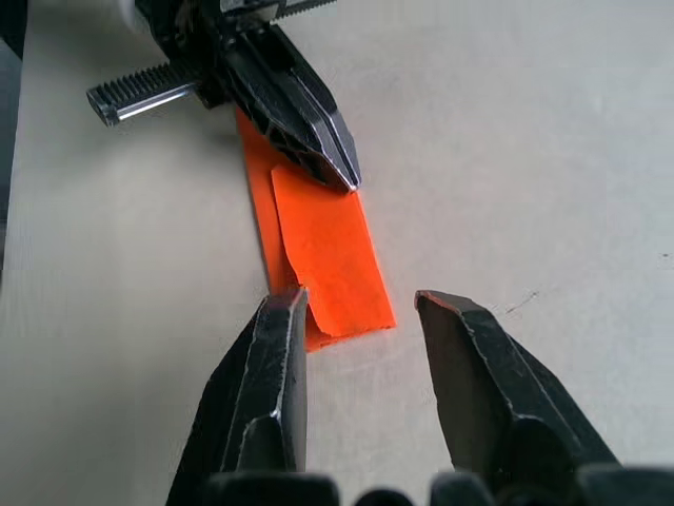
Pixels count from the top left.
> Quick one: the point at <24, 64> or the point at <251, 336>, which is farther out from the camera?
The point at <24, 64>.
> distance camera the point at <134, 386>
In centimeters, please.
13.9 centimetres.
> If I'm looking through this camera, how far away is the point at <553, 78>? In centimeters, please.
20.5 centimetres.
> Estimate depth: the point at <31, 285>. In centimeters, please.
15.6 centimetres.
